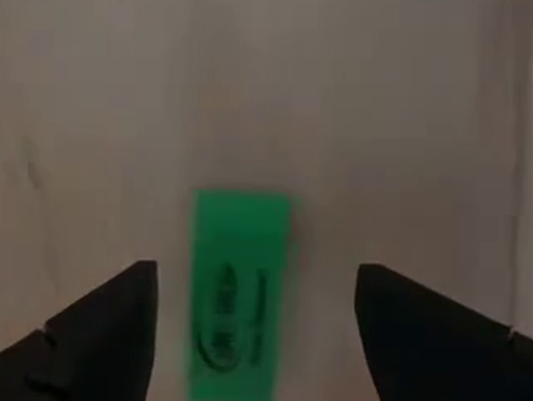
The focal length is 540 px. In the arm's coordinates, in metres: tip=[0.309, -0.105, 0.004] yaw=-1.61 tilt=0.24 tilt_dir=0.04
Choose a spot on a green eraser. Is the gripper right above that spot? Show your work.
Green eraser: at (239, 318)
Where the gripper would land: (262, 278)
Error right in the image ≈ -0.006 m
Error up in the image ≈ -0.009 m
Image right, in the arm's axes = (cos(yaw), sin(yaw)) = (cos(-1.61), sin(-1.61)) = (-0.039, -0.999)
Image up, in the arm's axes = (-sin(yaw), cos(yaw)) = (0.999, -0.039)
Move = error right · image right + error up · image up = -0.006 · (-0.039, -0.999) + (-0.009) · (0.999, -0.039) = (-0.009, 0.006) m
New position = tip + move = (0.309, -0.105) + (-0.009, 0.006) = (0.300, -0.099) m
Distance to move = √((-0.009)² + 0.006²) = 0.011 m
Lined up (within 0.02 m)? 0.011 < 0.02, so yes
